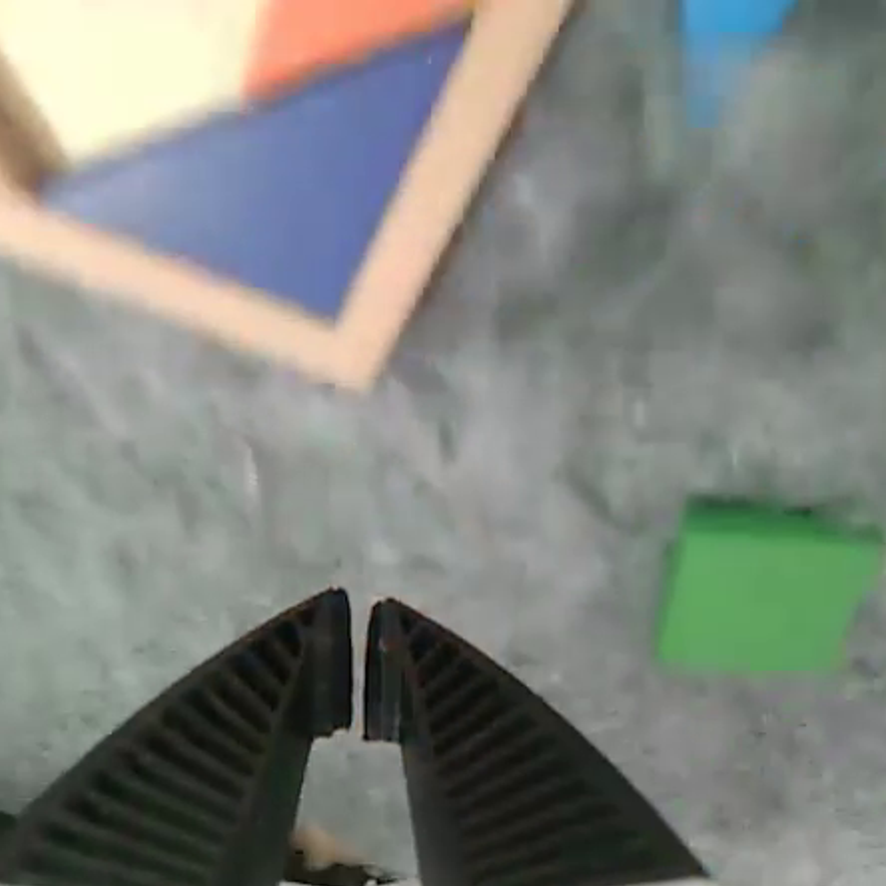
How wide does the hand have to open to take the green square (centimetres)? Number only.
3.7
